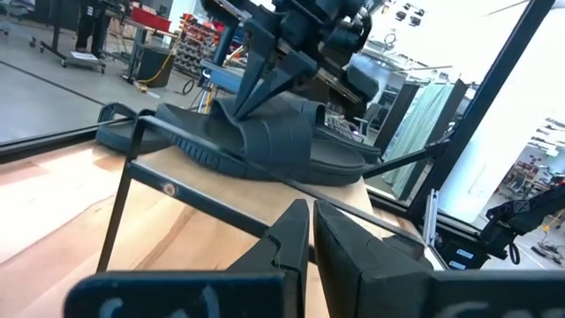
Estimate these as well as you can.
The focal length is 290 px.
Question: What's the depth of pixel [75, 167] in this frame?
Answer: 41.5 cm

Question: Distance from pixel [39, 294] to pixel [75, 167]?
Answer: 23.1 cm

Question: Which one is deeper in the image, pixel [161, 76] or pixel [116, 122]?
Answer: pixel [161, 76]

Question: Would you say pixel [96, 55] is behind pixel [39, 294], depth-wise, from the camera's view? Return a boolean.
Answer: true

